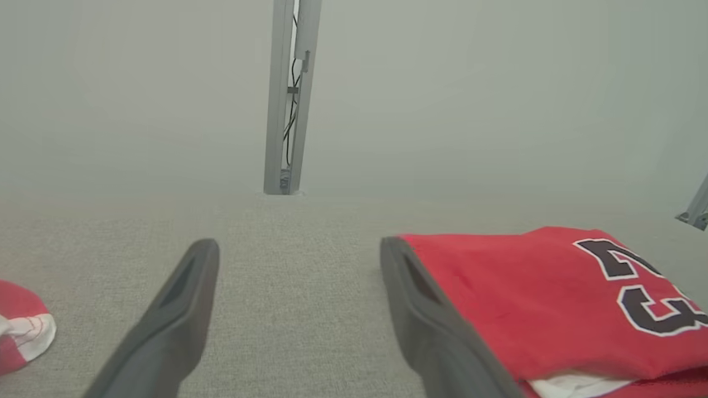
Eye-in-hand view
### What is the true 3D distance from the surface at x=77, y=368 to the surface at x=42, y=326? Answer in a sentence.
Measured point to point, the surface at x=77, y=368 and the surface at x=42, y=326 are 3.7 cm apart.

### What's the depth to the surface at x=368, y=396? Answer in a sentence.
The camera sees the surface at x=368, y=396 at a depth of 22.7 cm.

### Depth of the surface at x=94, y=72 from the viewer? Answer in a sentence.
From the lens, the surface at x=94, y=72 is about 59.3 cm away.

### Please report the distance between the lens and the surface at x=222, y=341. Answer in a sentence.
Judging by eye, the surface at x=222, y=341 is 24.2 cm from the camera.

### The surface at x=141, y=347 is how far from the surface at x=368, y=396? Answer in a sentence.
In the real scene, the surface at x=368, y=396 and the surface at x=141, y=347 are separated by 19.1 cm, point to point.

### The surface at x=94, y=72 and the surface at x=613, y=91: distance? Answer in a sentence.
The 3D distance between the surface at x=94, y=72 and the surface at x=613, y=91 comes to 94.3 cm.

### Is the surface at x=141, y=347 out past 9 cm from the camera? Reply YES or NO.
NO

